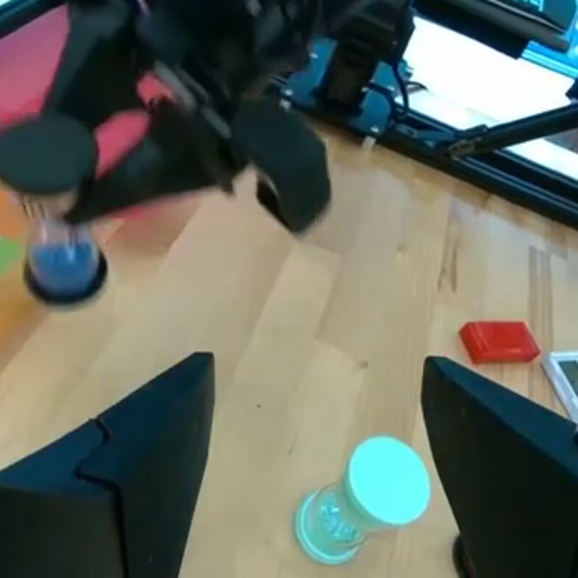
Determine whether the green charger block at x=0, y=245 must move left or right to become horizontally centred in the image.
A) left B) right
B) right
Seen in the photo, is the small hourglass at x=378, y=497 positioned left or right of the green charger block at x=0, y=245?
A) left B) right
B) right
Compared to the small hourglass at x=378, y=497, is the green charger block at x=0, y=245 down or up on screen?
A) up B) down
A) up
